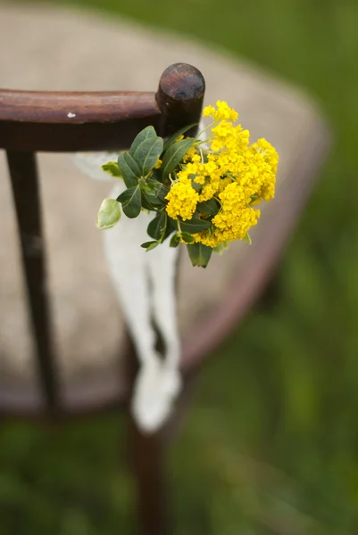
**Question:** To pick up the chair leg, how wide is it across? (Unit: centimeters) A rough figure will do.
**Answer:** roughly 4 centimetres

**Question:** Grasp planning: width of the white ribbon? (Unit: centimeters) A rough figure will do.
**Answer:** roughly 5 centimetres

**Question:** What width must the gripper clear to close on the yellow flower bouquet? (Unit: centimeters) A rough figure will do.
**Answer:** roughly 12 centimetres

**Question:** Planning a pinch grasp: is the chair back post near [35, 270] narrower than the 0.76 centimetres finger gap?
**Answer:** no

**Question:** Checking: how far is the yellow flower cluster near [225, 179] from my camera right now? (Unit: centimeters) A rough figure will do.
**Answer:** roughly 65 centimetres

